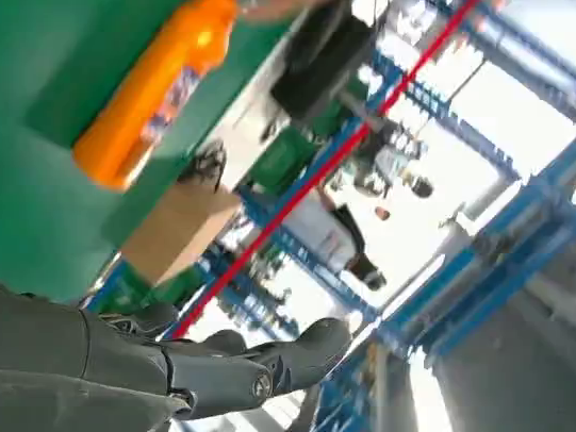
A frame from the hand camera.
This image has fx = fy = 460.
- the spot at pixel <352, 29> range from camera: 0.953 meters
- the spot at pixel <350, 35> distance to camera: 0.958 meters
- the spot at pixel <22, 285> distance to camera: 0.724 meters
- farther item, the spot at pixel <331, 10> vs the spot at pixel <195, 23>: the spot at pixel <331, 10>
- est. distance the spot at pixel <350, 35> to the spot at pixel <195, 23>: 0.530 meters
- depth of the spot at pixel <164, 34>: 0.507 meters
